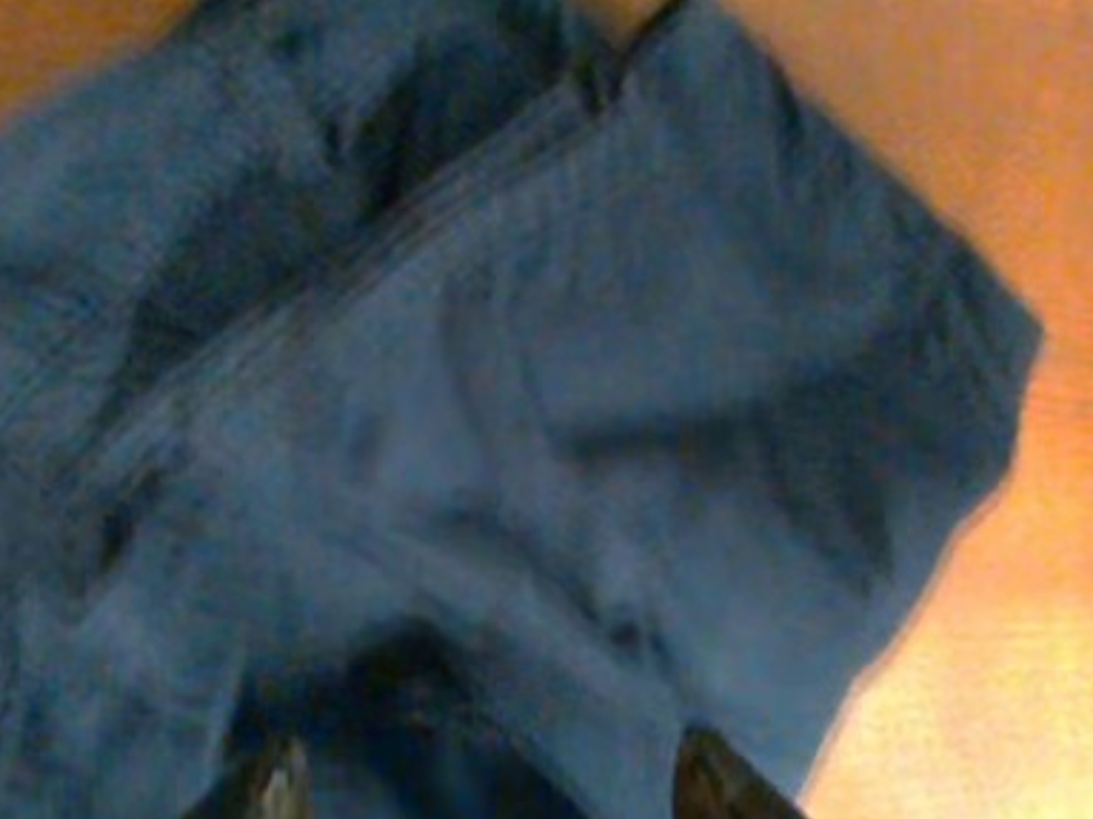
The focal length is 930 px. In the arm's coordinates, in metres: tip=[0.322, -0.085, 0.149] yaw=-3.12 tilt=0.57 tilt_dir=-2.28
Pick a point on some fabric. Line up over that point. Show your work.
Fabric: pixel (398, 406)
Going straight down, the gripper lands at: (256, 552)
Error right in the image: about 0.037 m
Error up in the image: about 0.038 m
Image right, in the arm's axes = (cos(yaw), sin(yaw)) = (cos(-3.12), sin(-3.12)) = (-1.000, -0.022)
Image up, in the arm's axes = (-sin(yaw), cos(yaw)) = (0.022, -1.000)
Move = error right * image right + error up * image up = 0.037 * (-1.000, -0.022) + 0.038 * (0.022, -1.000) = (-0.036, -0.039) m
New position = tip + move = (0.322, -0.085) + (-0.036, -0.039) = (0.286, -0.124) m
Length of the move = sqrt((-0.036)^2 + (-0.039)^2) = 0.053 m
Lined up before the move (within 0.02 m)? 0.053 >= 0.02, so no
